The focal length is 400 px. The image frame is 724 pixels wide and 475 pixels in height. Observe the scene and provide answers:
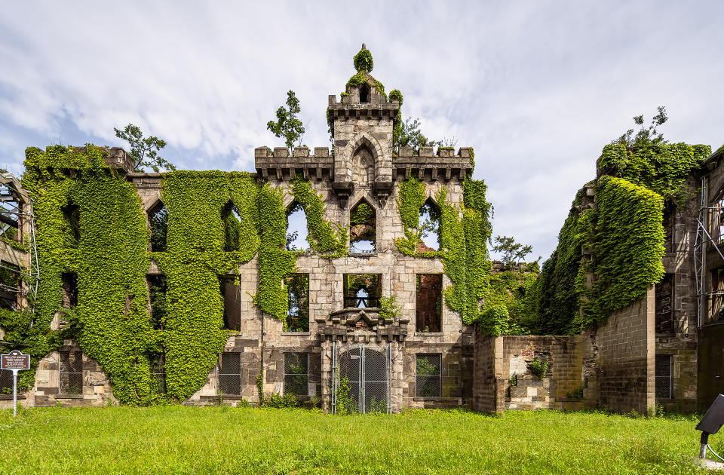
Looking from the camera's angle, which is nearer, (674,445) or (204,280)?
(674,445)

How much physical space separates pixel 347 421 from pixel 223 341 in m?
7.56

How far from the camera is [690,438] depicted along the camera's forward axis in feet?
35.6

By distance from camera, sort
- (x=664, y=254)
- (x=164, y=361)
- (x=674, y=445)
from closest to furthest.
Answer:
(x=674, y=445) < (x=664, y=254) < (x=164, y=361)

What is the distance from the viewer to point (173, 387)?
58.3 feet

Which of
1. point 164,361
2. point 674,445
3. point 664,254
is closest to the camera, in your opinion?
point 674,445

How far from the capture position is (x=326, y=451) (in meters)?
9.34

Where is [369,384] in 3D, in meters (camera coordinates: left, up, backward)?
(-0.28, -5.84, -16.00)

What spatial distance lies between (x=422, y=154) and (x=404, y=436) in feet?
41.3

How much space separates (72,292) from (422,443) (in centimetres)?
1844

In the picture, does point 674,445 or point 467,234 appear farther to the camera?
point 467,234

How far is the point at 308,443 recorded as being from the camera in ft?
32.6

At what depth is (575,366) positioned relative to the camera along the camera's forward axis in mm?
17344

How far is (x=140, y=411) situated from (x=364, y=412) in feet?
29.0

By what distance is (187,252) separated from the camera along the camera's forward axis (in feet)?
61.7

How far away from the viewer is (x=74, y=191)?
19125mm

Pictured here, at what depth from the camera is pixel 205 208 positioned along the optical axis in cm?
1920

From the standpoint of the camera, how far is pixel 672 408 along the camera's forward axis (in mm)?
16688

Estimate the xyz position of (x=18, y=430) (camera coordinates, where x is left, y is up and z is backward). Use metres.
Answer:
(9.96, -5.59, -11.72)

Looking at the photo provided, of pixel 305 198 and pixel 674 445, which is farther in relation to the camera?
pixel 305 198

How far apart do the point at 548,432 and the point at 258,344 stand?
12021 mm

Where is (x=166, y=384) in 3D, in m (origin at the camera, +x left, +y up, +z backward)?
(8.72, -6.57, -18.00)

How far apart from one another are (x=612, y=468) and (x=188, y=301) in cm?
1671
